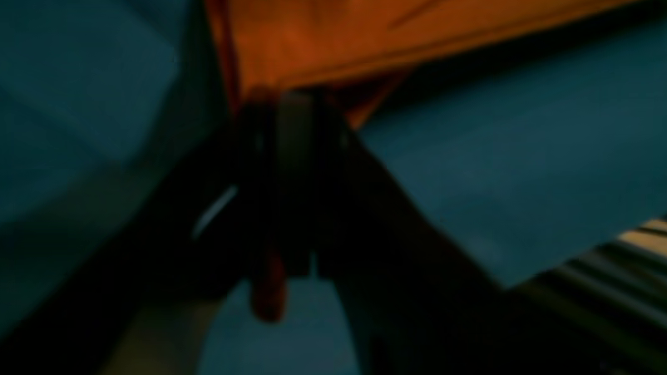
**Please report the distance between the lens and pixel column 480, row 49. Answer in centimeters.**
15.9 centimeters.

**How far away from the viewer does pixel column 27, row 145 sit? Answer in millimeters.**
113 millimeters.

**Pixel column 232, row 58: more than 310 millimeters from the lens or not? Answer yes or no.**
No.

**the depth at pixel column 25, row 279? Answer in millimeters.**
122 millimeters.

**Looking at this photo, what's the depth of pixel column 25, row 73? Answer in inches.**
4.2 inches.

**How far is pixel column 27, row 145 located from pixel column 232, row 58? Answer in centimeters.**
6.0 centimeters.

